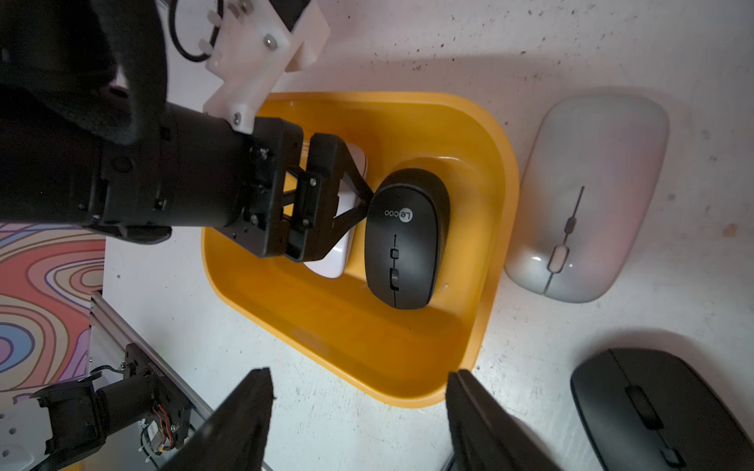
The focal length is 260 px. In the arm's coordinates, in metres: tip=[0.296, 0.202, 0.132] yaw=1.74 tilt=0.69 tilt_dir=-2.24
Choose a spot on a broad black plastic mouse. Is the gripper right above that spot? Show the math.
Broad black plastic mouse: pixel (658, 422)
Where the gripper would land: (443, 311)
Error right in the picture: about 0.108 m
Error up in the picture: about -0.034 m
Picture right, in the arm's axes = (cos(yaw), sin(yaw)) = (cos(1.74), sin(1.74)) = (-0.168, 0.986)
Picture up, in the arm's axes = (-sin(yaw), cos(yaw)) = (-0.986, -0.168)
Move = error right * picture right + error up * picture up = 0.108 * (-0.168, 0.986) + (-0.034) * (-0.986, -0.168) = (0.015, 0.112) m
Goal = tip + move = (0.296, 0.202) + (0.015, 0.112) = (0.311, 0.314) m
Distance to move = sqrt(0.015^2 + 0.112^2) = 0.113 m
Lined up (within 0.02 m)? 0.113 >= 0.02, so no
